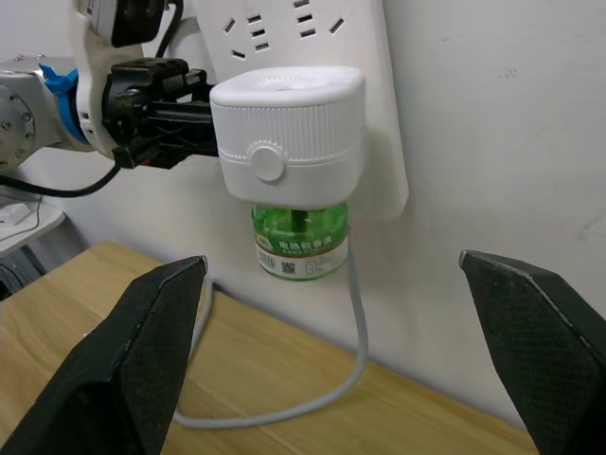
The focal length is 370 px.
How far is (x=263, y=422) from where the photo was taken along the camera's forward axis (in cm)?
31.0

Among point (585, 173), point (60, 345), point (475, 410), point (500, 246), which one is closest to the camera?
point (585, 173)

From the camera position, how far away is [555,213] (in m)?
0.197

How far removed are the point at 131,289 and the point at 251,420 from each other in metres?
0.279

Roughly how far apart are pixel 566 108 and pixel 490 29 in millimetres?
52

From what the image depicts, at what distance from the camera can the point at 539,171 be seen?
19.1 centimetres

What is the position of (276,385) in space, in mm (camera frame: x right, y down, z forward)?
(-24, 143, 339)

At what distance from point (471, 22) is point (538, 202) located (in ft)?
0.330

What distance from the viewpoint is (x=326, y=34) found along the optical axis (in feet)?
0.617

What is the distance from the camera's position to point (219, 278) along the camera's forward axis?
484 mm

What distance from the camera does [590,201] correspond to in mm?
184

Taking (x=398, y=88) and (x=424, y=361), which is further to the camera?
(x=424, y=361)

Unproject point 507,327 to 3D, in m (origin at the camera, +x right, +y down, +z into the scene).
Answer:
(0.045, 0.022, 0.081)

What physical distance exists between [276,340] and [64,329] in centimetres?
28.3

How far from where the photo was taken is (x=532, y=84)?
174 mm

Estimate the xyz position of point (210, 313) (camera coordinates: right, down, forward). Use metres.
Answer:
(-0.109, 0.098, 0.431)

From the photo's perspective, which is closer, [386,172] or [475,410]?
[386,172]

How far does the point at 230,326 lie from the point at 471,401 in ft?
0.812

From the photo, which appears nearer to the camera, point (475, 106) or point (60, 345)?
point (475, 106)

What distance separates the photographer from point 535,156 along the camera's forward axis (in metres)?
0.189

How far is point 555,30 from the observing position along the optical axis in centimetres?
15.9

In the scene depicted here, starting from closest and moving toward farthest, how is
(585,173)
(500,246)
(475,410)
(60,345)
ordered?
(585,173)
(500,246)
(475,410)
(60,345)
